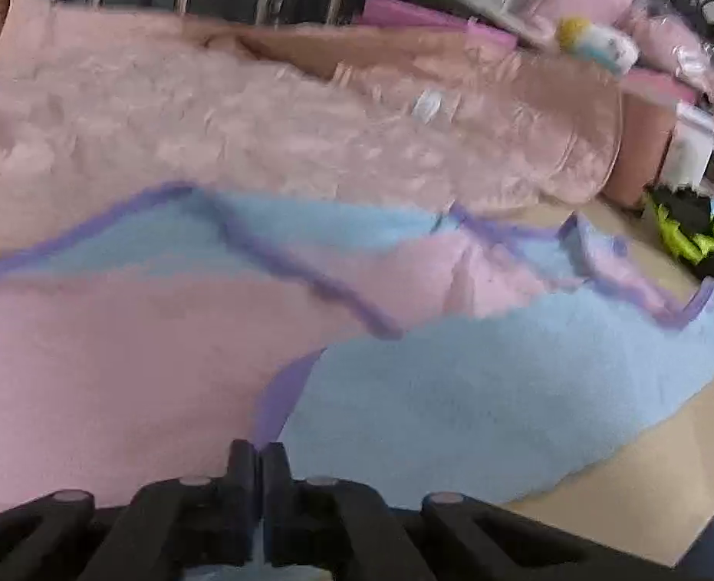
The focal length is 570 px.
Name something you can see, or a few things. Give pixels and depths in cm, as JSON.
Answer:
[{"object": "garment", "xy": [137, 375], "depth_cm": 20.2}, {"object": "quilted pink jacket", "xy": [183, 130], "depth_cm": 42.3}]

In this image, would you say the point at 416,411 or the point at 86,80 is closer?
the point at 416,411

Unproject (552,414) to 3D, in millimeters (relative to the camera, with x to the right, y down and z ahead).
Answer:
(89, 53, 243)

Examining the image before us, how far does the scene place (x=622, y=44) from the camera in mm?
663

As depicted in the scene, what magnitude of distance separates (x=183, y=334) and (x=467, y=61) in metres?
0.648

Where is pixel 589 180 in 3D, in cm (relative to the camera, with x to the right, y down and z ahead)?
(27.3, -12.7, 62.3)

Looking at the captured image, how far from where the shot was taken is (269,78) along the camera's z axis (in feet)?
2.177

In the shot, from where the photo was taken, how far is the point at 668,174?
0.614 metres

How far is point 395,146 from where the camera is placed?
0.535m

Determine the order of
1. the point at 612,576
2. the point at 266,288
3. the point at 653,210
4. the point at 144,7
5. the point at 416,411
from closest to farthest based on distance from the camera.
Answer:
the point at 612,576 < the point at 416,411 < the point at 266,288 < the point at 653,210 < the point at 144,7

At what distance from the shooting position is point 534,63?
694 mm

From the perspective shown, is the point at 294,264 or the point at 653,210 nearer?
the point at 294,264

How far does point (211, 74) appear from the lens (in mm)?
613

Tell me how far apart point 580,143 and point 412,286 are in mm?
446

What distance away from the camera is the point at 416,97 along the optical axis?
0.647 metres

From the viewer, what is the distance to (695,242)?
1.749 ft

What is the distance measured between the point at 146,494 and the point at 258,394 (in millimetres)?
121

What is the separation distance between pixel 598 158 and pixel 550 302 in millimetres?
402
